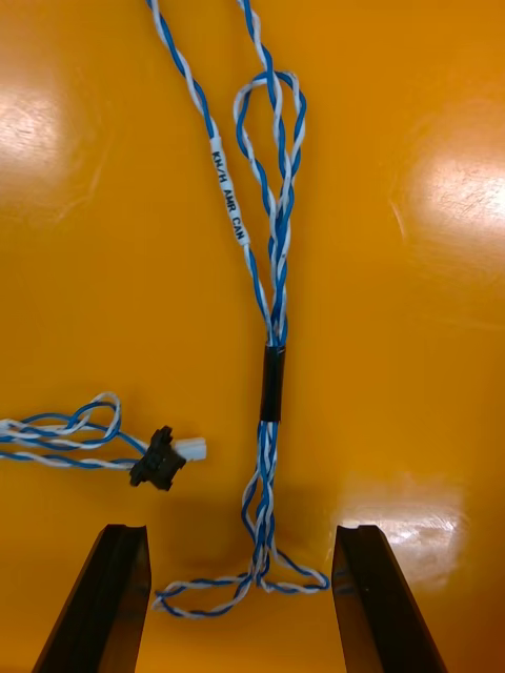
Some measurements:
1. What distance separates the point at 435,476 from the camera, in cm?
Roughly 11.4 cm
2. what depth is the point at 168,22 at
Use cm.
Roughly 8.5 cm
3. Determine whether the point at 304,211 is positioned farther from the camera than the point at 198,668. Yes or no?
No
4. Less than 5 cm between the lens and the point at 405,154? Yes or no?
No
5. Camera-to-point at 396,552 range, in cm?
Roughly 12.1 cm
6. So how far away from us is the point at 194,392 in this picture, in cm?
Roughly 10.6 cm
